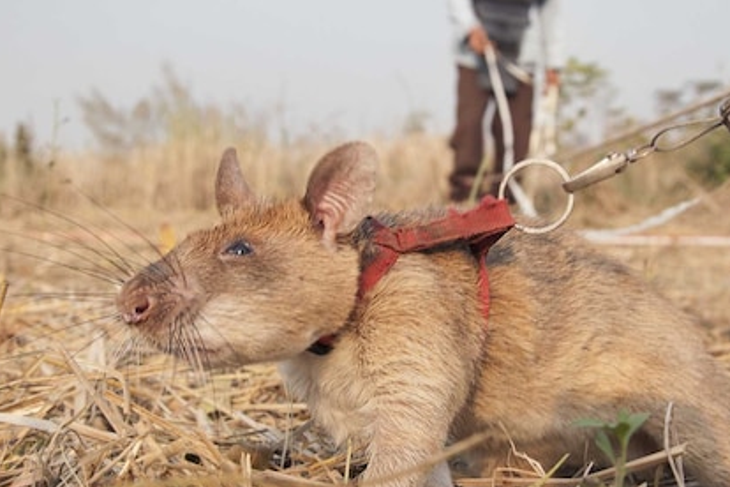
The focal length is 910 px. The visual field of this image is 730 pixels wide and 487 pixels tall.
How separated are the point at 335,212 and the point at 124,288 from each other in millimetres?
645

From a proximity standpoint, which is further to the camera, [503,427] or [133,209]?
[133,209]

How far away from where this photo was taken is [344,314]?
2.67 meters

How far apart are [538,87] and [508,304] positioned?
6863mm

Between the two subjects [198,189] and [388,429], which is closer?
[388,429]

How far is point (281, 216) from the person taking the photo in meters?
2.80

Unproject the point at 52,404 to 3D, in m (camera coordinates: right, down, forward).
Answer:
(-1.01, 0.52, 2.99)

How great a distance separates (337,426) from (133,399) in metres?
0.86

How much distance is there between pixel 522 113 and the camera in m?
9.28

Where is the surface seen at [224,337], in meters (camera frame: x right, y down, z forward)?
(-0.38, 0.26, 2.51)

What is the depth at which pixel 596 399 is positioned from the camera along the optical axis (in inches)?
111

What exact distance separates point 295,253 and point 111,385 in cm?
98

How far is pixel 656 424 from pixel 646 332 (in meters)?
0.30

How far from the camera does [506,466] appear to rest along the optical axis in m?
2.94

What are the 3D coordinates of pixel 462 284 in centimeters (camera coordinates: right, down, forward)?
(31, 13, 287)

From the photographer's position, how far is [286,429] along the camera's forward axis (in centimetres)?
330

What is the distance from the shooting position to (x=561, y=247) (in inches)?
127

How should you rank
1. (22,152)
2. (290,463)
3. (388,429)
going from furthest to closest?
(22,152) > (290,463) > (388,429)

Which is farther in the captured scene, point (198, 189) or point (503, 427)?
point (198, 189)

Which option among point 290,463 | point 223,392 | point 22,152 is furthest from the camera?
point 22,152

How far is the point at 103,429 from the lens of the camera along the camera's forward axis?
286cm

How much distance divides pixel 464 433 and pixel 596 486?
0.45m

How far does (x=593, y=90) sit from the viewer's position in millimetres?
13154
